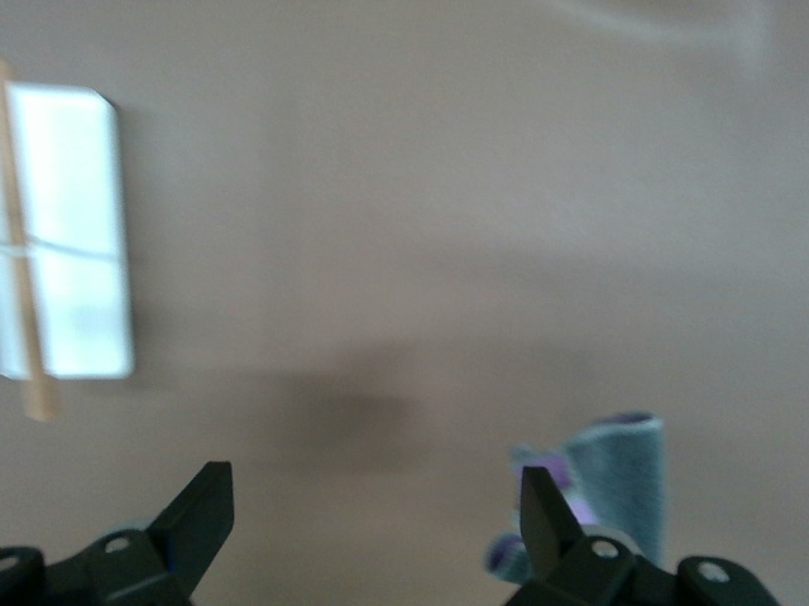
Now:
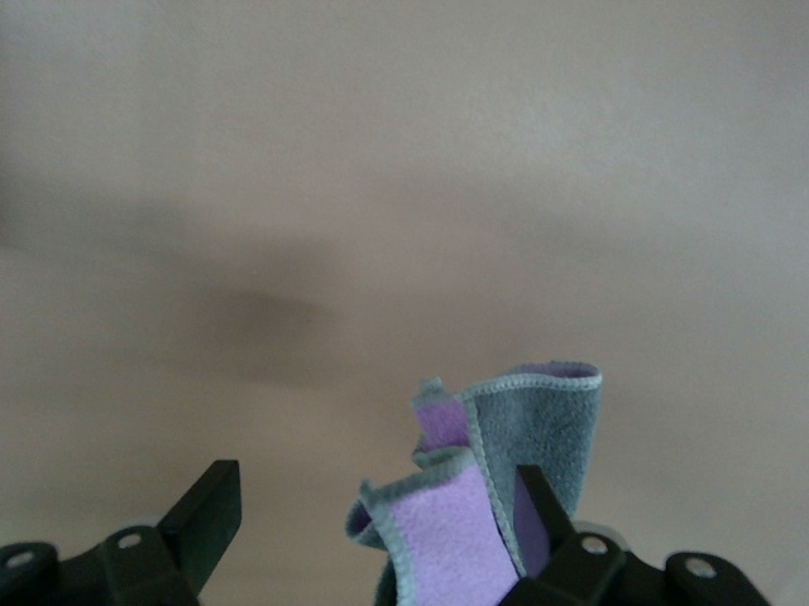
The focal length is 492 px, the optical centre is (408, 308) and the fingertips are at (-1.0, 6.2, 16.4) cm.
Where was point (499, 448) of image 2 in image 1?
[595, 485]
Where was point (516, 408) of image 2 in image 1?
[600, 452]
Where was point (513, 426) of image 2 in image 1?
[601, 466]
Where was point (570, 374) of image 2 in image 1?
[634, 420]
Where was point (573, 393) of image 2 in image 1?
[640, 435]
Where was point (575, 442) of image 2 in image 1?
[650, 472]
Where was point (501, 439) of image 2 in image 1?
[594, 478]
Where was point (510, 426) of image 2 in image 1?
[598, 466]
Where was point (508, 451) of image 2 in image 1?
[601, 486]
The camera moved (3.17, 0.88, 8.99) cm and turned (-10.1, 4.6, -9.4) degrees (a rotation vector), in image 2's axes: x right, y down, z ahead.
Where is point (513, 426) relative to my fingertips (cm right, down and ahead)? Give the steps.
In image 1: (601, 466)
Lens distortion: small, but the shift is too small to rely on once the turn is undone
Depth by eye ≈ 19.4 cm
Right of the camera = (x - centre x) · depth / focal length = (513 - 408) · 19.4 / 492 = 4.1 cm
Down from the camera = (y - centre y) · depth / focal length = (426 - 308) · 19.4 / 492 = 4.7 cm
From the fingertips = (right, down, depth) - fingertips = (4.1, 4.7, 19.4) - (-1.0, 6.2, 16.4) = (5.1, -1.5, 3.0) cm
Would the fingertips close on that exact spot? no
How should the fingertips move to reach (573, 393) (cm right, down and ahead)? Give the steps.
In image 1: (640, 435)
Lens distortion: small, but the shift is too small to rely on once the turn is undone
Depth by eye ≈ 19.2 cm
Right of the camera = (x - centre x) · depth / focal length = (573 - 408) · 19.2 / 492 = 6.4 cm
Down from the camera = (y - centre y) · depth / focal length = (393 - 308) · 19.2 / 492 = 3.3 cm
From the fingertips = (right, down, depth) - fingertips = (6.4, 3.3, 19.2) - (-1.0, 6.2, 16.4) = (7.4, -2.9, 2.8) cm
Would the fingertips close on that exact spot? no
